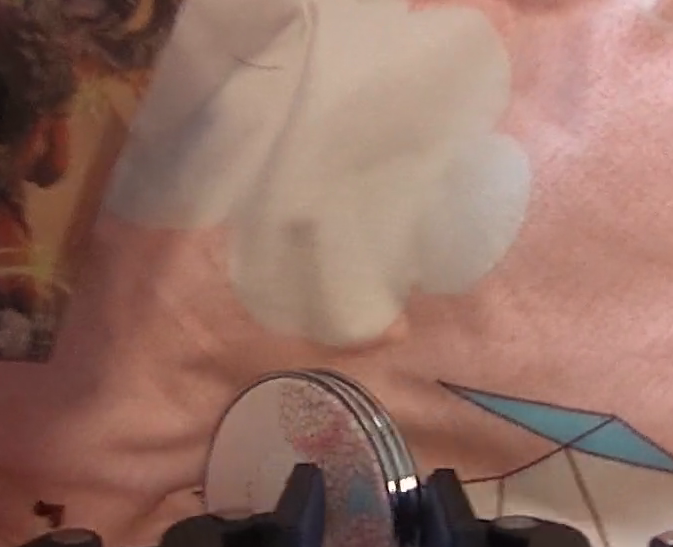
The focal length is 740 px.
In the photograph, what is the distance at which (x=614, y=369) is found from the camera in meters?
0.153

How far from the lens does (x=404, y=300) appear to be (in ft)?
0.562

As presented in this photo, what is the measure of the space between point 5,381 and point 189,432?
51 millimetres

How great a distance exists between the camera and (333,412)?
0.138 metres

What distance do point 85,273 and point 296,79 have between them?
7.4 centimetres

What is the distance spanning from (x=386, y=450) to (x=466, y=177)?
0.232 ft

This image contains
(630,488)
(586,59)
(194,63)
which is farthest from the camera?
(194,63)

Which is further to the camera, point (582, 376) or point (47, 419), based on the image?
point (47, 419)

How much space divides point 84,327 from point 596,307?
0.125m

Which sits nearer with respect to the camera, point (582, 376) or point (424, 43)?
point (582, 376)

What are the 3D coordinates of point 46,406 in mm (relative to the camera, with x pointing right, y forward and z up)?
(-76, 183, -34)

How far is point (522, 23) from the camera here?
0.175 m

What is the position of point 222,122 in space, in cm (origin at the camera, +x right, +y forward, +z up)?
(-3.0, 19.1, 3.9)

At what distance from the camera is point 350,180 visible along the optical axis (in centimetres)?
18.1

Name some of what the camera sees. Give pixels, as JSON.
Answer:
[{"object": "round mirror", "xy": [352, 470]}, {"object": "illustrated card box", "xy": [90, 36]}]

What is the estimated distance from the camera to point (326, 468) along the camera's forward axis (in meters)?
0.137

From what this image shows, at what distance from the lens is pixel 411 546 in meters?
0.125

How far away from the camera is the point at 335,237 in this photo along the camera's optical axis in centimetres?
17.9
